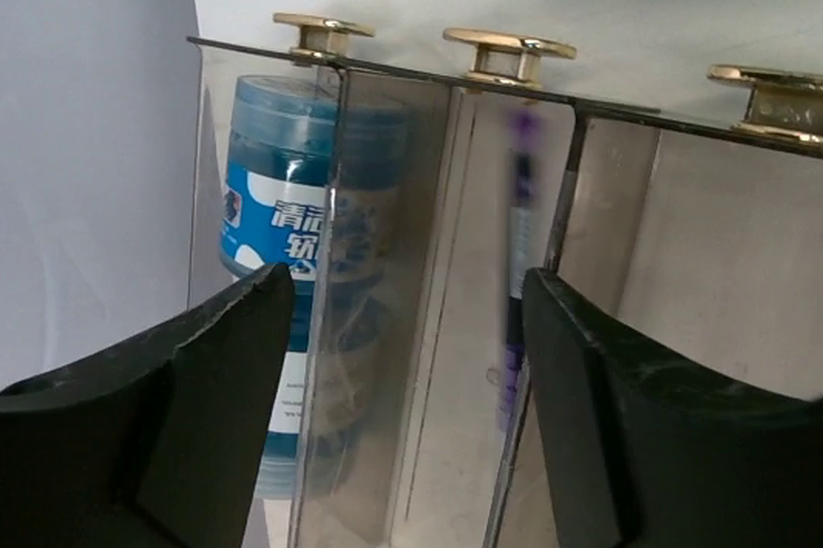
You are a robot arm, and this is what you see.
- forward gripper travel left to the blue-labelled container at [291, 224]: 49 mm
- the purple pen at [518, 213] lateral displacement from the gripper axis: 38 mm right
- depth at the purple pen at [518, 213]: 224 mm
